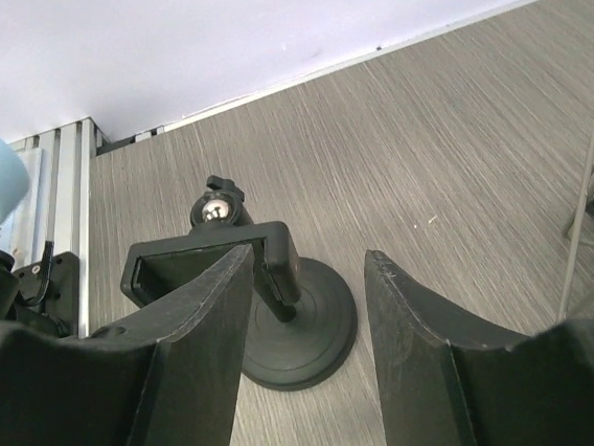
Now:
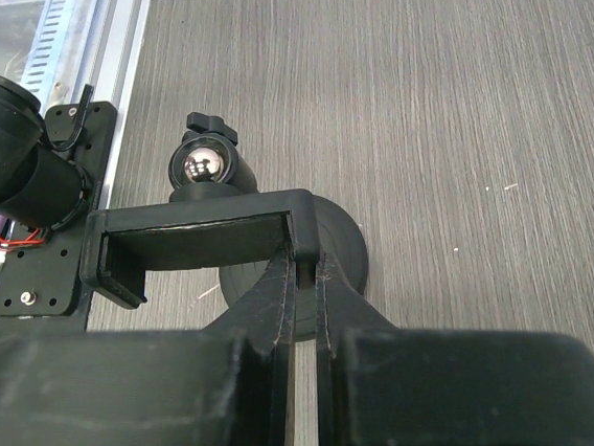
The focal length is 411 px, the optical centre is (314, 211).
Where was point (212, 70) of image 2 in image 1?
[159, 200]
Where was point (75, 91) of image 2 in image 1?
[34, 252]
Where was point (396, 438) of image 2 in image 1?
on the gripper
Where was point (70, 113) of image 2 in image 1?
[34, 271]
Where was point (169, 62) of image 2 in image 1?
[119, 203]
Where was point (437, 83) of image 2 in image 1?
[349, 159]
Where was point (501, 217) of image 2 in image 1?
[434, 245]
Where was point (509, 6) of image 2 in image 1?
[383, 91]
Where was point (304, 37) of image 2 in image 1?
[231, 153]
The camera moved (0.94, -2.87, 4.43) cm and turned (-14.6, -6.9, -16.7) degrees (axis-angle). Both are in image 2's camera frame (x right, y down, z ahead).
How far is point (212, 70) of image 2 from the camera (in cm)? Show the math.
In image 1: (159, 200)
Lens distortion: small
Without the rotation = (159, 200) rotated by (14.6, 6.9, 16.7) degrees = (231, 57)
Shift in x = 231 - 212 = 19 px
Pixels from centre = 231 - 314 = -83 px
Depth = (focal length * move right - pixels from centre * move ahead) / shift = (411 * 0.94 - (-83) * 4.43) / 19 = (386.34 - (-367.69)) / 19 = 754.03 / 19 = 39.7 cm
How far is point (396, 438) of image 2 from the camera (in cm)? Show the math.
In image 1: it moves with the camera, so can't triangulate
Depth by eye ~ 3.1 cm
